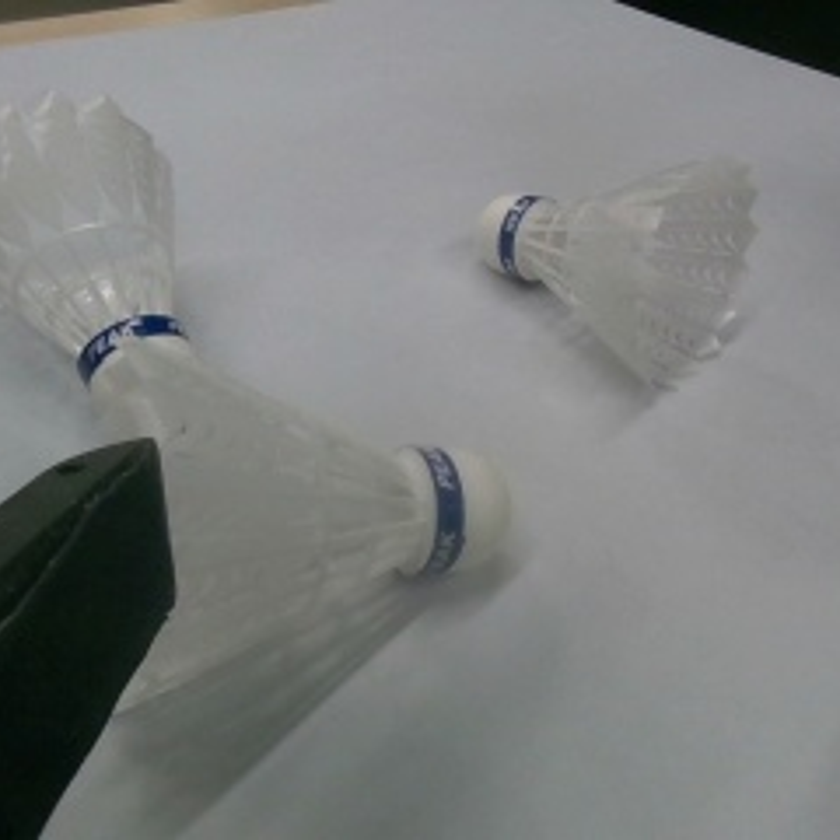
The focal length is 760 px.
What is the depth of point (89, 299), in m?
0.171
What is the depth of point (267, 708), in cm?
13.6
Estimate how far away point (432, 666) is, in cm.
14.6
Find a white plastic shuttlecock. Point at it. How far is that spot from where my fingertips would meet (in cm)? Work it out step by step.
Where the fingertips would meet: pixel (511, 463), depth ~ 11.2 cm
White plastic shuttlecock: pixel (635, 253), depth ~ 19.1 cm
Forward = object depth - fingertip depth = 19.1 - 11.2 = 7.9 cm
Right of the fingertips ~ 3.9 cm
Down from the fingertips ~ -4.8 cm
Total distance = sqrt(forward**2 + right**2 + down**2) = sqrt(7.9**2 + 3.9**2 + (-4.8)**2) = 10.0 cm
